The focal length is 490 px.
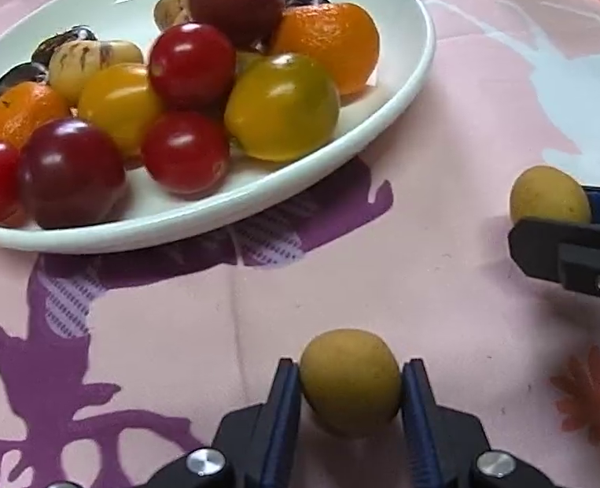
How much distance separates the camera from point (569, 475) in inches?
4.28

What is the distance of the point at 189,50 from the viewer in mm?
149

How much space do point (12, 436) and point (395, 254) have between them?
0.14m

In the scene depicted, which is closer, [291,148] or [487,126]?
[291,148]

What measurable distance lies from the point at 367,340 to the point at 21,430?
0.373ft

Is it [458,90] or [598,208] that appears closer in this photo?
[598,208]

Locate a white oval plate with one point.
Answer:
(396,96)

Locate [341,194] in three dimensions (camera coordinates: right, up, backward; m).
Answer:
(0.015, 0.019, -0.178)

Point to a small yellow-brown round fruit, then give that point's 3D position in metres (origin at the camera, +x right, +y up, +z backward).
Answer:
[349, 393], at (0.011, -0.035, -0.110)

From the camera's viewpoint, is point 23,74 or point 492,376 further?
point 23,74

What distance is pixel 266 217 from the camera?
0.569 feet

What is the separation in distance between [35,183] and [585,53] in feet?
0.93

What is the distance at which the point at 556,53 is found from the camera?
0.23 meters

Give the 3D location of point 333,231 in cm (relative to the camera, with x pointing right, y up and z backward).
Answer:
(1.1, 0.5, -16.8)

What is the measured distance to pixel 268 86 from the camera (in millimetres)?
156

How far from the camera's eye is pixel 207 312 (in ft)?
0.49

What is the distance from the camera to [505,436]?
11.9 cm

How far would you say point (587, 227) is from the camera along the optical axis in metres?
0.11

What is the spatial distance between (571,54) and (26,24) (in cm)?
33.3
